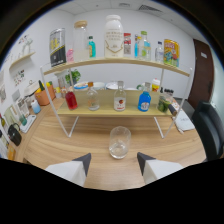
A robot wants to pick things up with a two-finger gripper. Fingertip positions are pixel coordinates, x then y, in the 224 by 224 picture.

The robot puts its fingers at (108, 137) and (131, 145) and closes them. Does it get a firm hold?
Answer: Yes

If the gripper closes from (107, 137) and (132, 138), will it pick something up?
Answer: Yes

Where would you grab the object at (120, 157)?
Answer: [[107, 138], [133, 140]]

